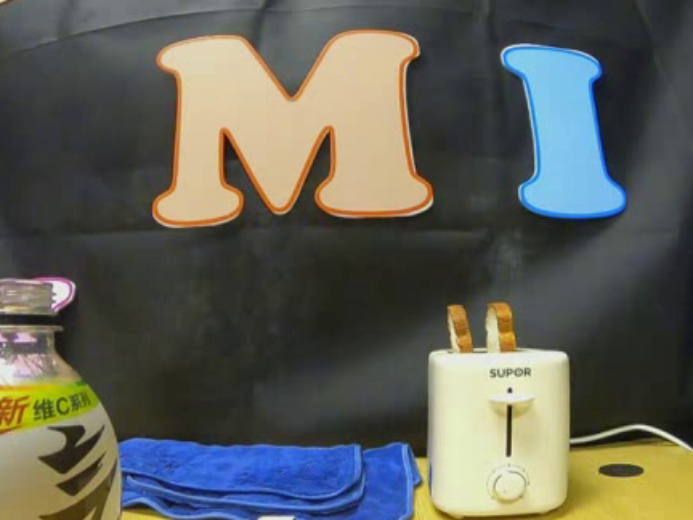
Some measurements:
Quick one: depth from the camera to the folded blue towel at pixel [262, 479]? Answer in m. 0.487
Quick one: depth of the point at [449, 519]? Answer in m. 0.429
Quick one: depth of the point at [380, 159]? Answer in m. 0.723
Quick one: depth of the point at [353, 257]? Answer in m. 0.720
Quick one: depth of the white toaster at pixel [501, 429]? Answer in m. 0.437
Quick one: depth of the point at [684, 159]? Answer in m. 0.749
